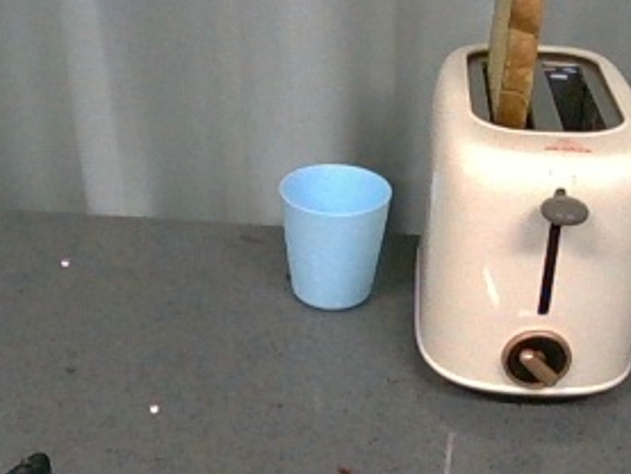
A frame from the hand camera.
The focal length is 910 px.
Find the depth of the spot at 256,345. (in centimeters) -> 60.4 centimeters, roughly.
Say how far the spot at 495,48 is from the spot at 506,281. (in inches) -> It's about 6.0 inches.
